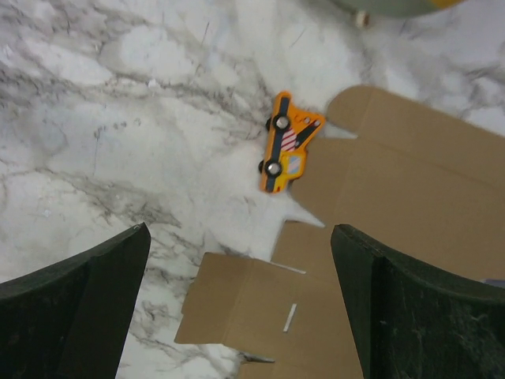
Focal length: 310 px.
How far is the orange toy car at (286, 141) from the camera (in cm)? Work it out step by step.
Real size ≈ 7.7 cm
Edge pixels: (265, 191), (300, 110)
Size in pixels = sqrt((300 - 265)^2 + (191 - 110)^2) = 88 px
Distance = focal length * real size / size in pixels = 310 * 7.7 / 88 = 27.1 cm
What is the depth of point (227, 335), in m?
0.30
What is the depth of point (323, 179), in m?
0.29
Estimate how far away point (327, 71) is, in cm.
28.8
